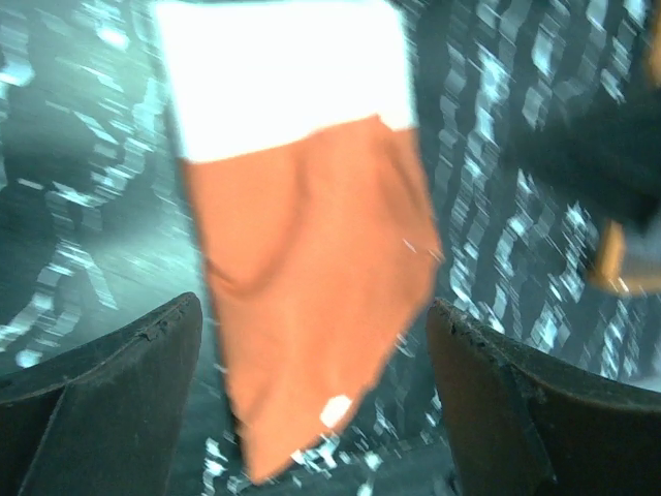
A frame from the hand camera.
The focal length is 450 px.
**Question:** Is pixel (169,430) farther from the camera than pixel (0,251), or is it the other way around? Tell me briefly.
**Answer:** It would be pixel (0,251).

**Question:** camera distance: pixel (610,32) less than pixel (64,291)? Return a boolean.
**Answer:** False

**Question:** Going by depth from the camera, is pixel (614,28) the nearer one relative to pixel (73,342)? Return a boolean.
**Answer:** False

